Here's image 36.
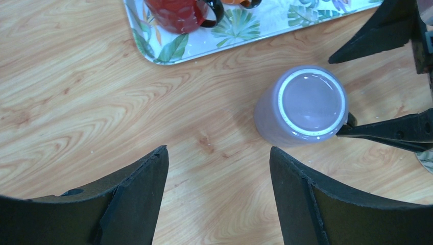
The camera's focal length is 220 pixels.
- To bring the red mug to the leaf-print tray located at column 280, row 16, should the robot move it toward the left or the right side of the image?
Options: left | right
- right
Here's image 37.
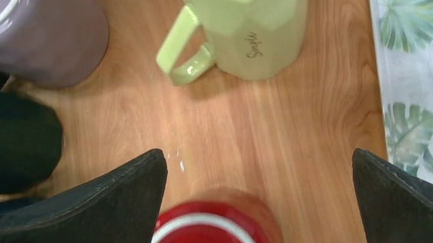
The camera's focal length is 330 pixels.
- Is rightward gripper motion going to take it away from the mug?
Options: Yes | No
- Yes
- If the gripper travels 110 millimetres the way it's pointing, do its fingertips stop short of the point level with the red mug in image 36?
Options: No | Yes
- Yes
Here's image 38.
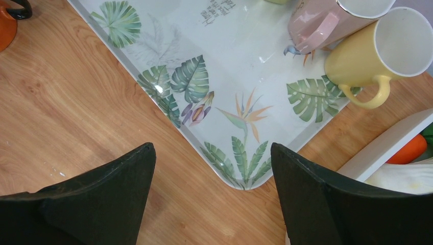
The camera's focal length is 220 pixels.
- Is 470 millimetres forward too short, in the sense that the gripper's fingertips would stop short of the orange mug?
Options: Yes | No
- No
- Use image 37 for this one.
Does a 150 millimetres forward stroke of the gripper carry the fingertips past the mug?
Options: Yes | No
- Yes
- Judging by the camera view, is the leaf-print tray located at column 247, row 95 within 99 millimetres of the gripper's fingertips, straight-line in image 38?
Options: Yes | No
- No
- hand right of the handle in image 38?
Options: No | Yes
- No
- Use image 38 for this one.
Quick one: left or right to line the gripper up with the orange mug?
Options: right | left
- left
